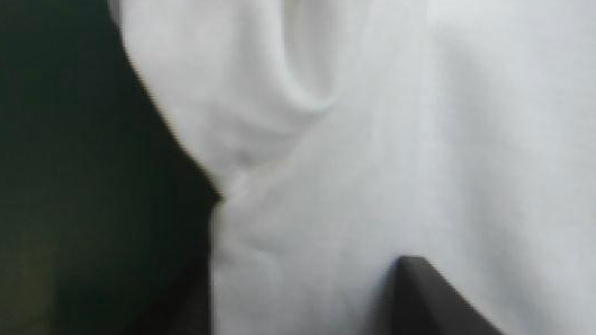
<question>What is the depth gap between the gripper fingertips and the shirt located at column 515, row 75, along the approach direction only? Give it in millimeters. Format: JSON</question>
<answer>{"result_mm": 26}</answer>
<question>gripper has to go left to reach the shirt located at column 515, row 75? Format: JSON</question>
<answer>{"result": false}</answer>
